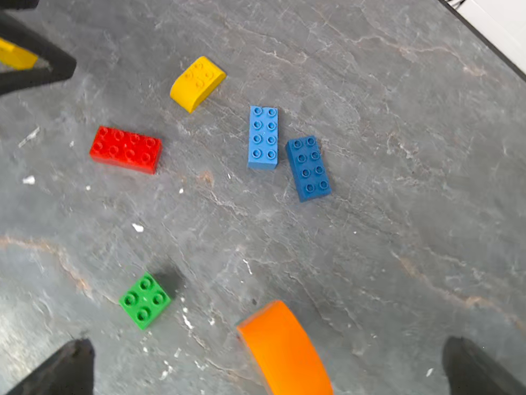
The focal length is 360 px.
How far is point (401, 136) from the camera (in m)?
0.450
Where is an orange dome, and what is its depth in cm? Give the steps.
Pixel: (286, 365)
Opposite edges: (264, 377), (316, 351)
Span in the image = sqrt((316 - 264)^2 + (377 - 351)^2) = 58 px
Physical span ≈ 3.3 cm
Depth = focal length * physical span / span in the image = 360 * 3.3 / 58 = 20.5 cm
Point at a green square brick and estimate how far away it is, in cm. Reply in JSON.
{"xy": [145, 300], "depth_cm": 30.5}
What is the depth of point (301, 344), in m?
0.213
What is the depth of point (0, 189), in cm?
35.2
